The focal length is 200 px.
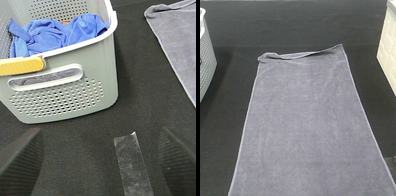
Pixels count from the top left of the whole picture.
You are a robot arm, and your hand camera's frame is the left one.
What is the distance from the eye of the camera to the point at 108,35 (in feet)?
0.930

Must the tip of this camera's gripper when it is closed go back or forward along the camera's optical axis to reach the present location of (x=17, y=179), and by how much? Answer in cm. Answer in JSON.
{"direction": "back", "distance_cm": 3.3}

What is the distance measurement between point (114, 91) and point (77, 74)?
0.324ft

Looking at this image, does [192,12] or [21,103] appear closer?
[21,103]

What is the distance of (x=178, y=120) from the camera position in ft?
1.306

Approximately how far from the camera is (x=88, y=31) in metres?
0.498

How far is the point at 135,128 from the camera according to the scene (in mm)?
402

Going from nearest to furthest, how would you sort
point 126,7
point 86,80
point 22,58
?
point 22,58 → point 86,80 → point 126,7

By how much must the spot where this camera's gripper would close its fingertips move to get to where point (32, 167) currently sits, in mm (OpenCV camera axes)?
(-34, 9, -17)

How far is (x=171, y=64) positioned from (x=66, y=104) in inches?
11.02

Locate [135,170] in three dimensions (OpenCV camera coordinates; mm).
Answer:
(64, 124, 354)

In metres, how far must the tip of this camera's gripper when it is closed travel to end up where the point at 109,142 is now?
0.277

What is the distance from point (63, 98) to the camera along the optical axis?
375 mm

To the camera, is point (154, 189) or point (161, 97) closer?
point (154, 189)

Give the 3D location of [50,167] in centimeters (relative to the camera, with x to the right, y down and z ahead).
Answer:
(-8.7, 12.8, 38.0)

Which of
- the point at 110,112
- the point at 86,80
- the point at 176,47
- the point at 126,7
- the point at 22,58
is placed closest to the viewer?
the point at 22,58

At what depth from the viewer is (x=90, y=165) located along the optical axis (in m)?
0.371

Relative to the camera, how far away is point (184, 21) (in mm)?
590

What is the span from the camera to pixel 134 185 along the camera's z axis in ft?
1.112

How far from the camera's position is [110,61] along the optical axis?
33.6cm

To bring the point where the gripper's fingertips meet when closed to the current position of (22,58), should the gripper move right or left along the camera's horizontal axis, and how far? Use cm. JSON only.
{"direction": "left", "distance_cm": 10.8}

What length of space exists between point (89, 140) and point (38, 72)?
0.563 ft

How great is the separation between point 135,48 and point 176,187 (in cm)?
49.0

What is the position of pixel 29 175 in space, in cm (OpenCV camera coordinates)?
(-3.3, 3.8, 10.2)

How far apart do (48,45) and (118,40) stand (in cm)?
20.6

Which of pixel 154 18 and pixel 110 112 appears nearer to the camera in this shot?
pixel 110 112
